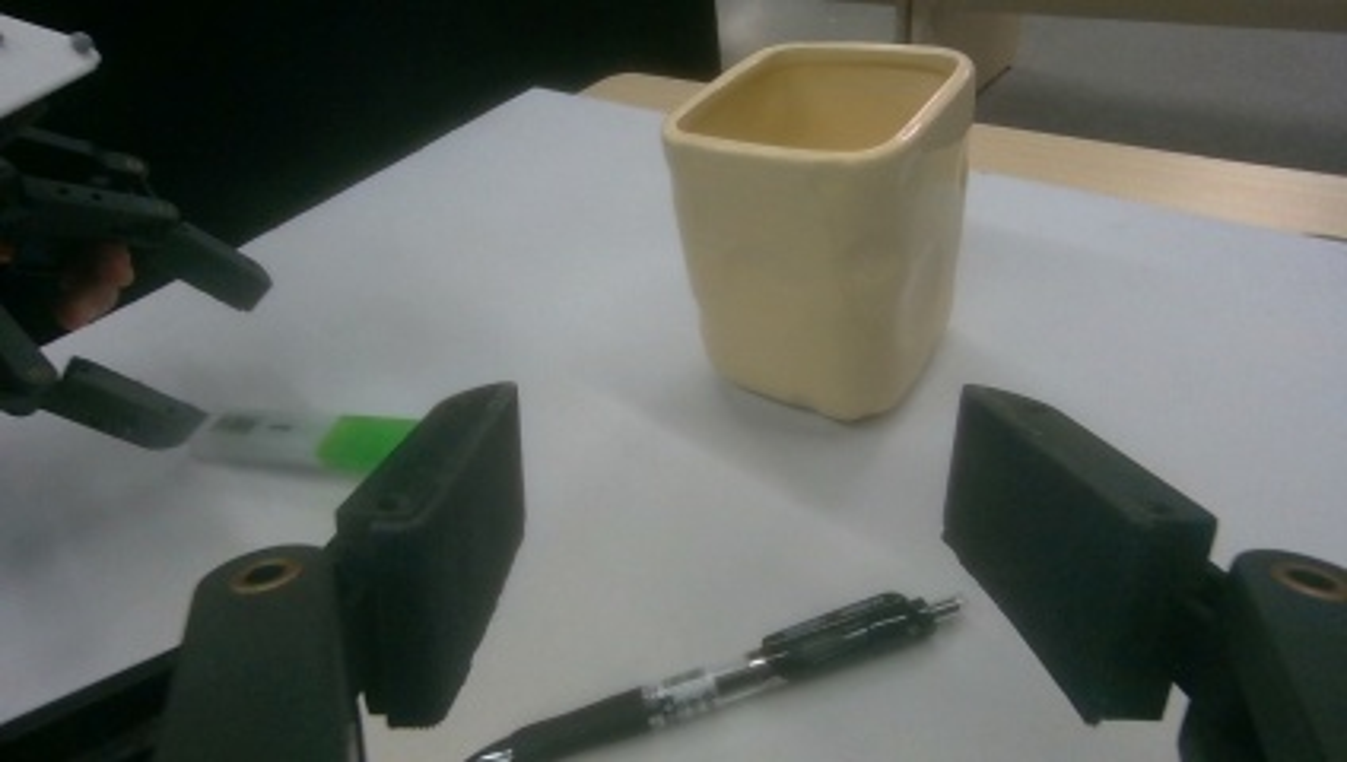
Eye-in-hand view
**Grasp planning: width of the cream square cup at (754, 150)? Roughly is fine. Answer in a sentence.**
The span of the cream square cup at (754, 150) from edge to edge is 0.10m.

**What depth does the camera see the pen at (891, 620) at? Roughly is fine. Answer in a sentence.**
The distance from the camera to the pen at (891, 620) is 0.19m.

